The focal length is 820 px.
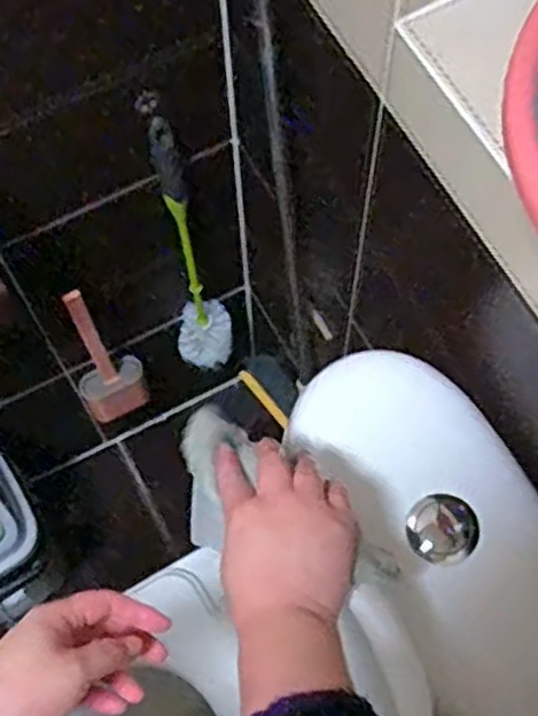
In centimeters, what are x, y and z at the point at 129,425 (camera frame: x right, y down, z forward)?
(-24.6, 12.6, 143.3)

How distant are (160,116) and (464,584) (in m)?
0.573

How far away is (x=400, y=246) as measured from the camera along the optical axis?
76.0cm

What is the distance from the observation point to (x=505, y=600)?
1.970 feet

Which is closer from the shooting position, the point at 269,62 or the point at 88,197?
the point at 269,62

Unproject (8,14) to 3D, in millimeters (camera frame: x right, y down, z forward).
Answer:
(-219, -278, 756)

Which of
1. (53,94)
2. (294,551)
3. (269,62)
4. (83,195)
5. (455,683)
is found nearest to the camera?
(294,551)

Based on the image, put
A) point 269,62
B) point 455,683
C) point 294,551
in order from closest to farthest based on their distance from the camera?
point 294,551
point 455,683
point 269,62

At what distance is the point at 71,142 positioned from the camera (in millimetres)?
878

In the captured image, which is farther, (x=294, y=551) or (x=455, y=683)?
(x=455, y=683)

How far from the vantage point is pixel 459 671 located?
22.38 inches

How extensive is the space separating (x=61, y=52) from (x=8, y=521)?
1.853 ft

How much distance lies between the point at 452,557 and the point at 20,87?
0.573m

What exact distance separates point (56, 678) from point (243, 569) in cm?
12.2

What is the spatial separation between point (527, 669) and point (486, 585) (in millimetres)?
68

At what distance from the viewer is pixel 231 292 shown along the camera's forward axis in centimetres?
118.3

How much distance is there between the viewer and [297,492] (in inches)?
19.67

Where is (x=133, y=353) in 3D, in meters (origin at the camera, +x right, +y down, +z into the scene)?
(-0.196, 0.001, 1.204)

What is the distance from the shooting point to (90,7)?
0.793 metres

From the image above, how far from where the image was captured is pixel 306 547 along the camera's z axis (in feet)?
1.509

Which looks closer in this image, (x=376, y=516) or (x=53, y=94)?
(x=376, y=516)

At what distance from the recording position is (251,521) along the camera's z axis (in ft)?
1.571

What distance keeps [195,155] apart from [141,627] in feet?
2.026
